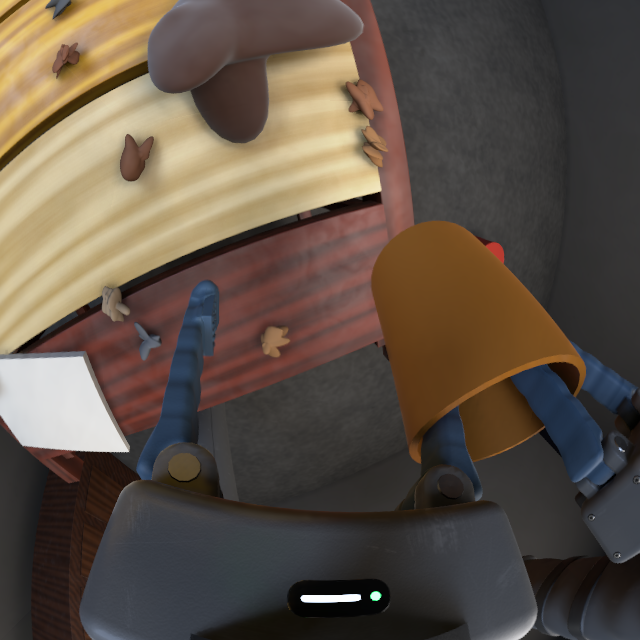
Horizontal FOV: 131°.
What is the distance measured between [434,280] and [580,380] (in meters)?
0.093

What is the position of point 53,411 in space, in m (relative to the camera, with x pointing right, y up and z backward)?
(-0.442, -0.152, -0.295)

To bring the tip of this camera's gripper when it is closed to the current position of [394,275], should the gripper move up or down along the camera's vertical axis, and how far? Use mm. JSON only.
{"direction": "up", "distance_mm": 26}

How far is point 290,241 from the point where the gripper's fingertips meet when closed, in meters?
0.179

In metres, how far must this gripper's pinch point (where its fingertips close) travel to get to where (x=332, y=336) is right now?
0.245

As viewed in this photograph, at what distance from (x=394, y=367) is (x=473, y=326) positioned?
2.09 inches

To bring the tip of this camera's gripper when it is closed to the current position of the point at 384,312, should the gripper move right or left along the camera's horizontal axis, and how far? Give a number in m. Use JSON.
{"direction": "right", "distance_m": 0.041}

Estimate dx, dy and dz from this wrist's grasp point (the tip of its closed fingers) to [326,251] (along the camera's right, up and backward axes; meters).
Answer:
(0.010, 0.086, -0.171)

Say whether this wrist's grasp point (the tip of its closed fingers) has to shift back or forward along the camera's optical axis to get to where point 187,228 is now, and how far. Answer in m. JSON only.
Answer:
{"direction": "forward", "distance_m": 0.099}

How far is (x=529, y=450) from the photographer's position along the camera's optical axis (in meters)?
1.865

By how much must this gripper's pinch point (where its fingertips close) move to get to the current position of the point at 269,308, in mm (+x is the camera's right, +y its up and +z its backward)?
(-65, 14, -184)

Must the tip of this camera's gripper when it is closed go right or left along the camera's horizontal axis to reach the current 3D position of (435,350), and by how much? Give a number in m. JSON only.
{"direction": "right", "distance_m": 0.050}

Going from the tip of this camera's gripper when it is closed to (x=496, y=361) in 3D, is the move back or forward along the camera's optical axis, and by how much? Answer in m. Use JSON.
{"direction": "back", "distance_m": 0.091}

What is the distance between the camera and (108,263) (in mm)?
258

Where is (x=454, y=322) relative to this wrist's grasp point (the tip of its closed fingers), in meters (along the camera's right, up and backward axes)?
(0.058, -0.002, 0.068)

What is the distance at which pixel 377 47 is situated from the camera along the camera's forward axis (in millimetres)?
222

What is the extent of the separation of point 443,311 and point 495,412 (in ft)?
0.311

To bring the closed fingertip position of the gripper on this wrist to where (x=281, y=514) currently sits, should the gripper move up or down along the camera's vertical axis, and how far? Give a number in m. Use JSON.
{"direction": "down", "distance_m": 0.042}

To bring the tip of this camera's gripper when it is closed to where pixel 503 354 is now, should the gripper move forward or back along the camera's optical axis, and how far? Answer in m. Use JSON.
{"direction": "back", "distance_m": 0.091}

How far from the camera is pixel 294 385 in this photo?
1441 millimetres
